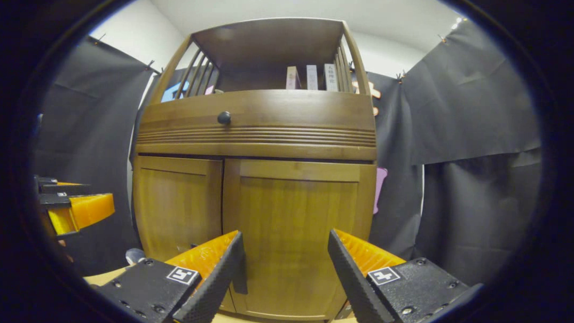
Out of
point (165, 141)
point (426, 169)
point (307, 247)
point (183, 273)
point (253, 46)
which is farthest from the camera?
point (426, 169)

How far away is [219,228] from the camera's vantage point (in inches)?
11.29

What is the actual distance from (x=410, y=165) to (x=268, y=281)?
1.03 m

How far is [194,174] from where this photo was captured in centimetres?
30.3

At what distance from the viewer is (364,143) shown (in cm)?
28.9

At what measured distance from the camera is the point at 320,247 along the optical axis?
0.27 m

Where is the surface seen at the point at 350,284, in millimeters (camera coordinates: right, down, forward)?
(39, 84, 74)

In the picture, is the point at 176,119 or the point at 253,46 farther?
the point at 253,46

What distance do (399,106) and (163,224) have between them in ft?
4.53

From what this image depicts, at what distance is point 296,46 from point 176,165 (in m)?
0.64

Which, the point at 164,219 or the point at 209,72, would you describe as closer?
the point at 164,219

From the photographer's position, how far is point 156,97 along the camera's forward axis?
36.2cm

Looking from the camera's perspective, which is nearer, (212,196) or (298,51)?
(212,196)

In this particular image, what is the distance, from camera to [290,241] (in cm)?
27.7

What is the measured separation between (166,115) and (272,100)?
26.1 centimetres

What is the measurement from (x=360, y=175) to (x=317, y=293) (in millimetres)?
299

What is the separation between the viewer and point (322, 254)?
27.0cm

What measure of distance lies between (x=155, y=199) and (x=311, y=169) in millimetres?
359

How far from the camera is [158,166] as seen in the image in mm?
309

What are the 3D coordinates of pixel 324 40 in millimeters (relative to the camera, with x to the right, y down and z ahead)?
(149, -538, 502)

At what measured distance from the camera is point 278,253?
27.5 centimetres

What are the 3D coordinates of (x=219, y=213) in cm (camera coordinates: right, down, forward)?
(-12.7, 10.9, 29.0)

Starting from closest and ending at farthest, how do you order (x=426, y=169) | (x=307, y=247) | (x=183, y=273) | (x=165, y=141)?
1. (x=183, y=273)
2. (x=307, y=247)
3. (x=165, y=141)
4. (x=426, y=169)
